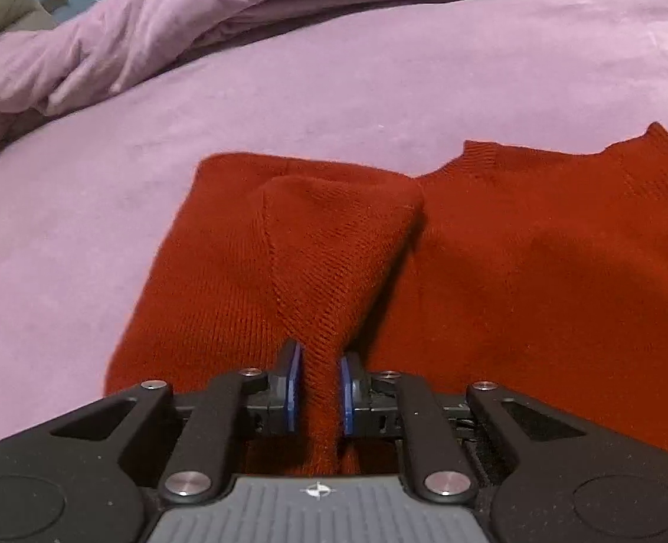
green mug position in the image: not in this picture
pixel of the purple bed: [372, 87]
